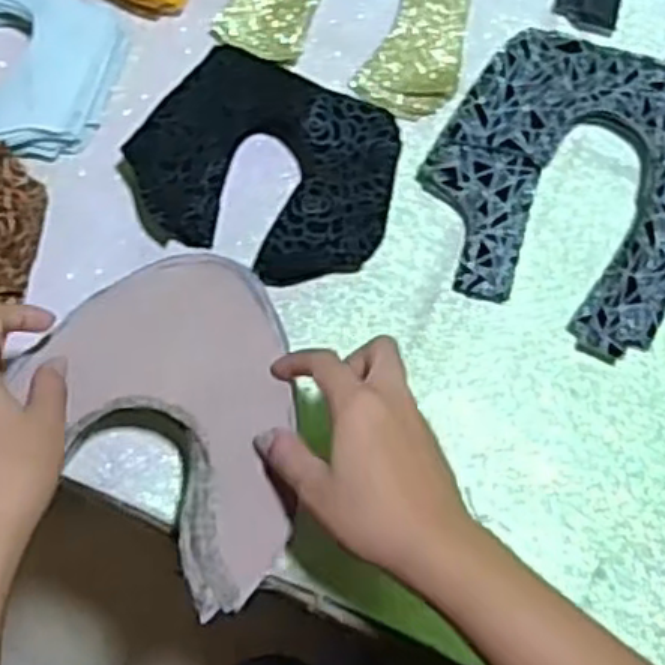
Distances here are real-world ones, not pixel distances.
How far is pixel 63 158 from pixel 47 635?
899 mm

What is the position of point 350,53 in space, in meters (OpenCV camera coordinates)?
(0.012, -0.193, 0.647)

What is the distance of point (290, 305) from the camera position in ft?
1.95

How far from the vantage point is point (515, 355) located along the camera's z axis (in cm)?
58.8

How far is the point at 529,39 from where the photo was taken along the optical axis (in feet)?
2.02

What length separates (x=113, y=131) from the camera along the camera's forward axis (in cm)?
63.0

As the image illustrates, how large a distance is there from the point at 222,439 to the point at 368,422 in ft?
0.31

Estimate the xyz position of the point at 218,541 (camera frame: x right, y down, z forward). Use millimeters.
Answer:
(-58, 104, 509)

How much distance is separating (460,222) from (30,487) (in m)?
0.30

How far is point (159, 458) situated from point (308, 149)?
20.6 cm

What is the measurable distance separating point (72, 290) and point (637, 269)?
1.135ft

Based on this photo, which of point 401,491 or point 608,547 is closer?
point 401,491

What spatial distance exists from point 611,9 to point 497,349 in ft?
0.85

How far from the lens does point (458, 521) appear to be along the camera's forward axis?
17.51 inches

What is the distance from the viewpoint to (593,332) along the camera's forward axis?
1.904 ft

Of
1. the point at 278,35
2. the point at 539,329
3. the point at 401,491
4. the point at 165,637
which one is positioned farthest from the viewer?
the point at 165,637

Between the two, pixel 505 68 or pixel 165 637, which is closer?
pixel 505 68

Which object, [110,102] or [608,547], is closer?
[608,547]

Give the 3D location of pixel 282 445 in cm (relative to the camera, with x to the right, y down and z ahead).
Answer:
(-2.4, 5.4, 48.9)

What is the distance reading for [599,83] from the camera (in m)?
0.60

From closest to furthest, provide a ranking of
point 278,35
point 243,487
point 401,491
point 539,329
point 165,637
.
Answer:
point 401,491
point 243,487
point 539,329
point 278,35
point 165,637

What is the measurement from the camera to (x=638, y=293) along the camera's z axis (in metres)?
0.58

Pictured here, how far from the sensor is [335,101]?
1.949 ft
